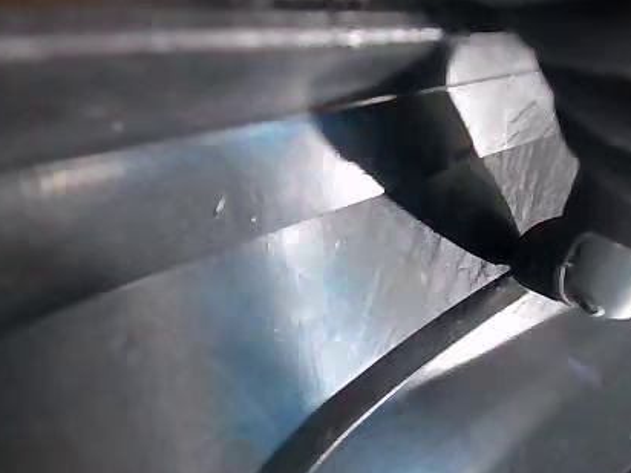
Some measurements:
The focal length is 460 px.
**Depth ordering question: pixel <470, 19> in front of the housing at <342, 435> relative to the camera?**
Yes

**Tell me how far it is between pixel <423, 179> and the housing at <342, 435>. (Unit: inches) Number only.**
1.9

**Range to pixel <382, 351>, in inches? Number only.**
3.4

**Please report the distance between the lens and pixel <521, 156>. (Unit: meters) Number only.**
0.091

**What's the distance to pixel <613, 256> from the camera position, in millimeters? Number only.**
66

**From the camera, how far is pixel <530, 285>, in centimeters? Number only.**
8.7

